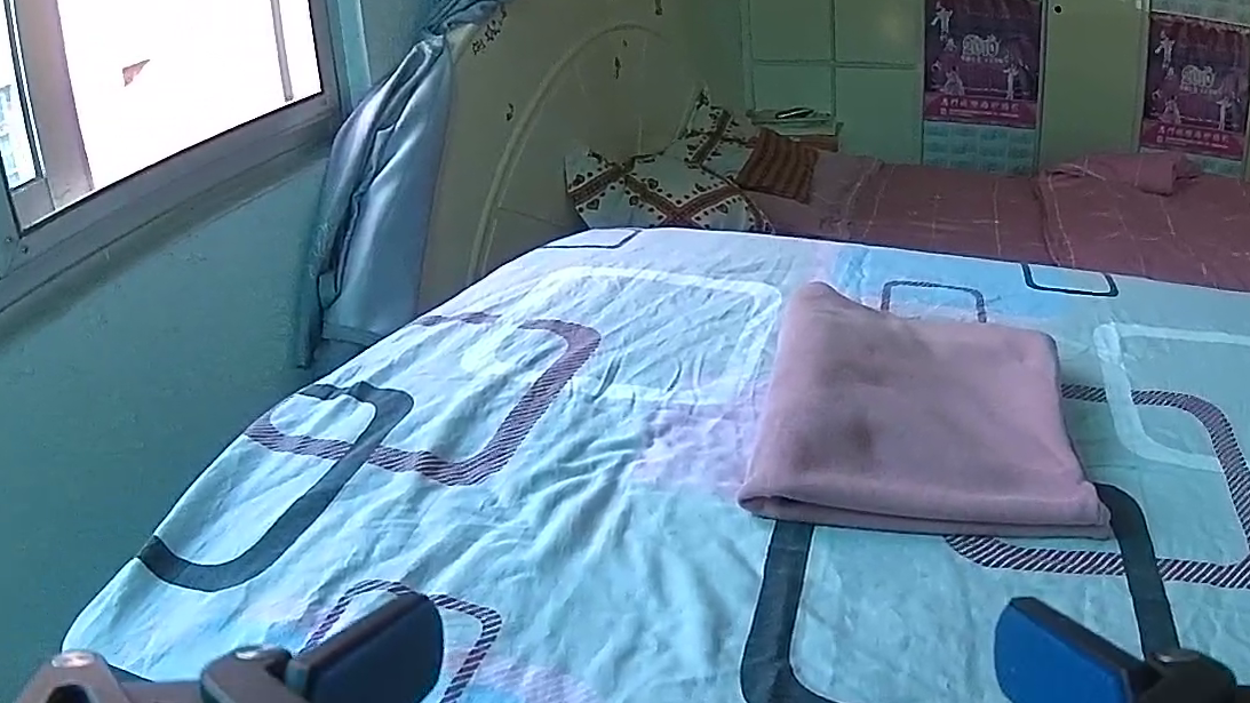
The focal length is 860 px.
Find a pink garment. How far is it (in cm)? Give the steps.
Location: (892, 423)
Opposite edges: (768, 394), (1080, 465)
Apparent span = √((1080 - 768)² + (465 - 394)²) = 320 px
Physical span ≈ 22.1 cm
Distance from the camera = focal length · physical span / apparent span = 860 · 22.1 / 320 = 59.4 cm
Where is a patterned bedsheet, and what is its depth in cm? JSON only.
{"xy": [658, 661], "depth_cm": 44.3}
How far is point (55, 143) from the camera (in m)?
0.67
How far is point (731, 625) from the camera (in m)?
0.47
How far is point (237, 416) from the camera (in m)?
0.90
